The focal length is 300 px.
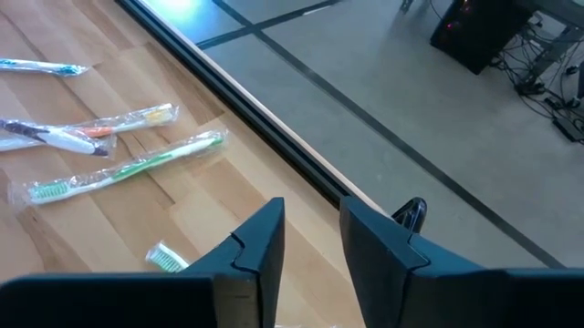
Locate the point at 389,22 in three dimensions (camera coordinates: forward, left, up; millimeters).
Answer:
(2415, -805, 1134)

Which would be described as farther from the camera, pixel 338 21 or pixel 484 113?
pixel 338 21

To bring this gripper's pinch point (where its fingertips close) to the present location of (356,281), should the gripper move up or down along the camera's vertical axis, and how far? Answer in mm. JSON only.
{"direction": "down", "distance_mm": 19}

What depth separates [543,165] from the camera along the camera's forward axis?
70.44 inches

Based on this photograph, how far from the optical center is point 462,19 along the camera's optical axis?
84.02 inches

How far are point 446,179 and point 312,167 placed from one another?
4.769 feet

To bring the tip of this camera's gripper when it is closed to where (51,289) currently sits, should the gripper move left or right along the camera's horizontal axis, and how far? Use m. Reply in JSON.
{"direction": "left", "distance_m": 0.038}

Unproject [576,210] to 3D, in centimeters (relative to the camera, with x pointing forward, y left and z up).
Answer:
(162.0, -157.2, -27.7)

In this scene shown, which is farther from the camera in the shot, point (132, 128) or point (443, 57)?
point (443, 57)

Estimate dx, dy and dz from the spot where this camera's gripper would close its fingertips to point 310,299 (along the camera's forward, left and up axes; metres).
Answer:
(0.163, -0.008, -0.109)

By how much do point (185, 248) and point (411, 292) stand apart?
25.4 centimetres

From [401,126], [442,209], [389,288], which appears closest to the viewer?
[389,288]

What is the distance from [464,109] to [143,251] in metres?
2.153

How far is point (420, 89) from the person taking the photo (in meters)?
1.972

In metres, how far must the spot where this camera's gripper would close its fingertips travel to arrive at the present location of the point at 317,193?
0.232

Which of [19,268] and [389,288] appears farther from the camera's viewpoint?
[19,268]

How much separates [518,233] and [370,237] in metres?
1.797

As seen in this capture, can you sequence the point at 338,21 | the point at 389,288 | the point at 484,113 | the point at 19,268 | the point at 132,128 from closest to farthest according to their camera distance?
the point at 389,288 < the point at 19,268 < the point at 132,128 < the point at 484,113 < the point at 338,21

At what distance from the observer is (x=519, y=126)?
197.4cm

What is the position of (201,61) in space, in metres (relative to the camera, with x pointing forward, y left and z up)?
(0.407, 0.123, 0.137)

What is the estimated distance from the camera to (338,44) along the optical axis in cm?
208.3

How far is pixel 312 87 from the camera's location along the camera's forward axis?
175.3cm

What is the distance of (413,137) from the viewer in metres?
1.694

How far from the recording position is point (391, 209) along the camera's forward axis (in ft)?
4.518

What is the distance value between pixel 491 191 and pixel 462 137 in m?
0.375

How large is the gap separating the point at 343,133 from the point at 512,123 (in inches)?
49.85

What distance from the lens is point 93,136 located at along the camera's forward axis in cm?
32.1
